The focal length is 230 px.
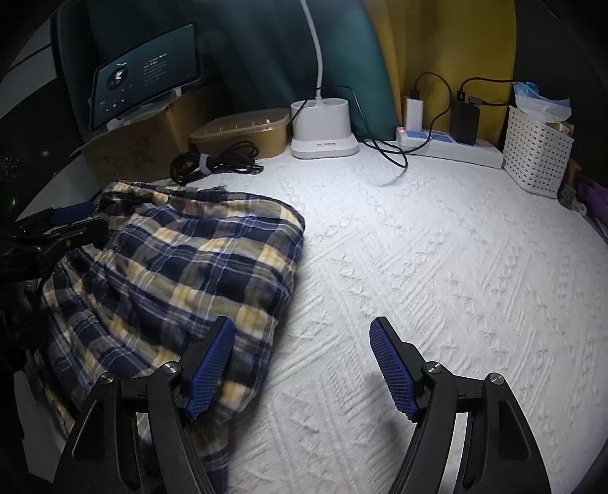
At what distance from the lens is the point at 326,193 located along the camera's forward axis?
9.93 inches

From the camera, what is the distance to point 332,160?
30.9 cm

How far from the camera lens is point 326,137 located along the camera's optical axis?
33.0cm

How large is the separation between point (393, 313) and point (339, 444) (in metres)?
0.094

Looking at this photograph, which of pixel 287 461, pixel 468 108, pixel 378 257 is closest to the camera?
pixel 287 461

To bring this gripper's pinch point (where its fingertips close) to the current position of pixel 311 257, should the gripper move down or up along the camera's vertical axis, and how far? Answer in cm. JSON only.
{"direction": "up", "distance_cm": 3.9}

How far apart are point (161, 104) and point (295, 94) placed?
220mm

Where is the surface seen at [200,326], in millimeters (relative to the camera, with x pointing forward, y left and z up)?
(126, 61, -40)

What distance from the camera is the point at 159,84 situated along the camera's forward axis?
25.6 centimetres

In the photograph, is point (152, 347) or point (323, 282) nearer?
point (152, 347)

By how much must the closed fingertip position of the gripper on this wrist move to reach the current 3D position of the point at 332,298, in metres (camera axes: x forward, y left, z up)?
(0.037, -0.020, 0.009)

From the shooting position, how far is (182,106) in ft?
0.919

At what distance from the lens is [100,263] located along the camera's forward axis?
0.150 meters

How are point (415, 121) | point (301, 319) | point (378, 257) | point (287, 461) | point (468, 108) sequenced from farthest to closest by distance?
point (415, 121)
point (468, 108)
point (378, 257)
point (301, 319)
point (287, 461)

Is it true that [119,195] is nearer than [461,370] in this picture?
No

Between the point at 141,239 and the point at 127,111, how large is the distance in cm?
31.6

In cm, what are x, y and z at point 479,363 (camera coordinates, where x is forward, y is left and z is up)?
(11.4, -11.9, -7.0)

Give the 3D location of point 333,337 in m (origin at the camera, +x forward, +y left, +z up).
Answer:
(0.147, -0.020, -0.051)

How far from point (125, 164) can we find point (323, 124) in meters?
0.363

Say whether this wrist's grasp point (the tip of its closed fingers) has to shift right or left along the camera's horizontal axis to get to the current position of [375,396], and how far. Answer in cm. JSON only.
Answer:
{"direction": "right", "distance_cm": 4.2}

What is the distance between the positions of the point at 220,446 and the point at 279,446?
0.111 ft

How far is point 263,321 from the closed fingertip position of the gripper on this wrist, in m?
0.024

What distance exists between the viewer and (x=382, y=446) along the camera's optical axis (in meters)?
0.096

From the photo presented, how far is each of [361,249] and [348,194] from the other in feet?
0.277

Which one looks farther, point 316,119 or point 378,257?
point 316,119

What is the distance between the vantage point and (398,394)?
75 mm

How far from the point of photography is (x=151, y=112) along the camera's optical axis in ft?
0.788
